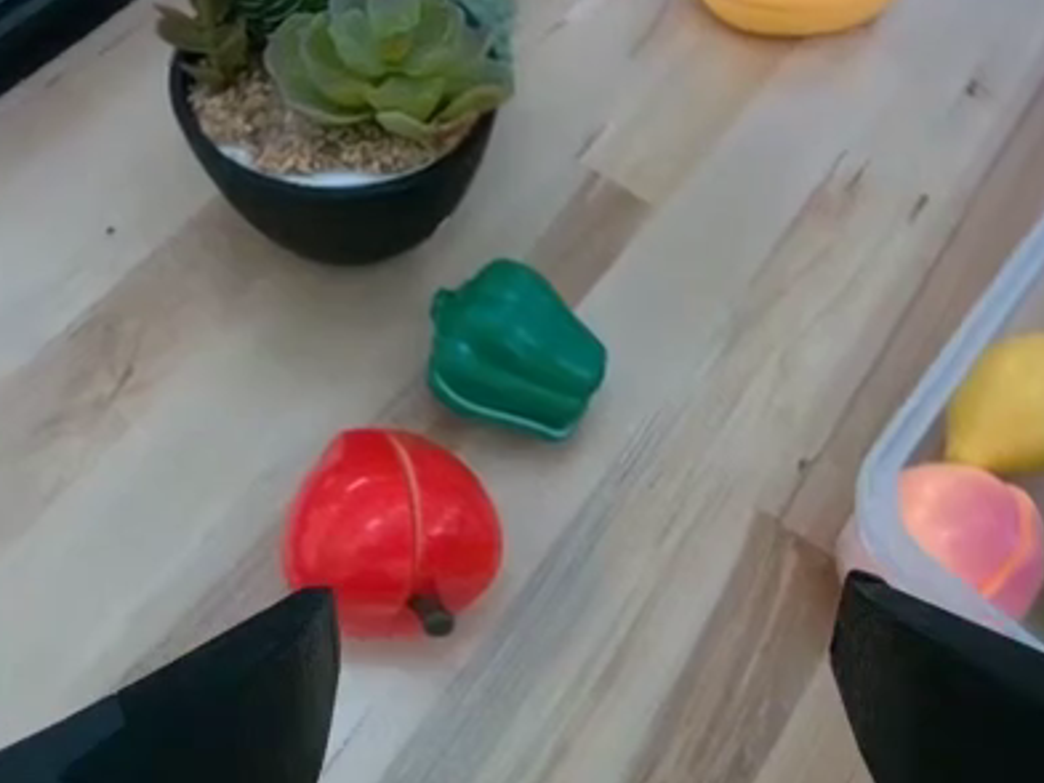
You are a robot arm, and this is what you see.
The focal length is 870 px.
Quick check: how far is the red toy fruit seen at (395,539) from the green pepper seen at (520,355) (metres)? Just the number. 0.072
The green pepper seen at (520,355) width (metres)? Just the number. 0.053
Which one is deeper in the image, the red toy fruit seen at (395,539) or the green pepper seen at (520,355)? green pepper
